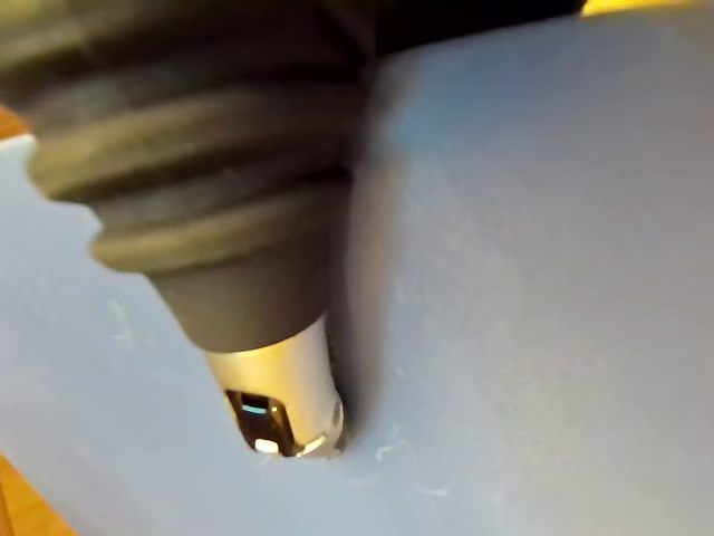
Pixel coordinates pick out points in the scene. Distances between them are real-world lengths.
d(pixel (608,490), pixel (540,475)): 2.8 cm.
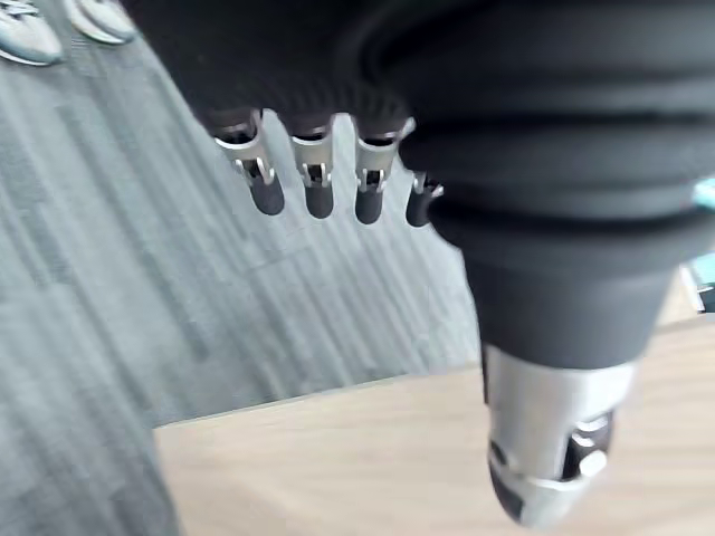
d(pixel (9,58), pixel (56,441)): 60.3 cm.
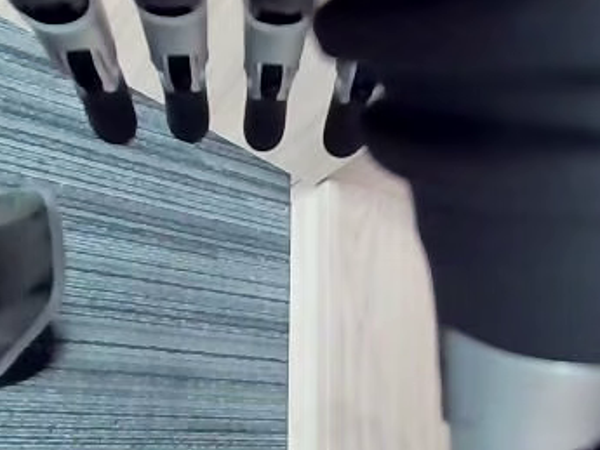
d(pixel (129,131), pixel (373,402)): 38.4 cm.
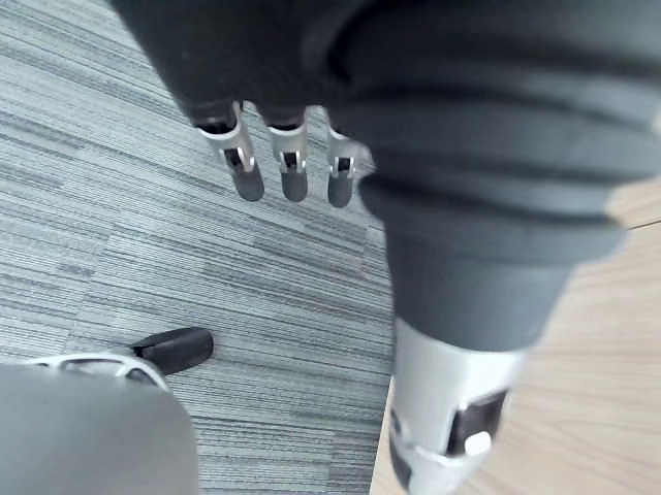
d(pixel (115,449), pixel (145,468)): 1.8 cm.
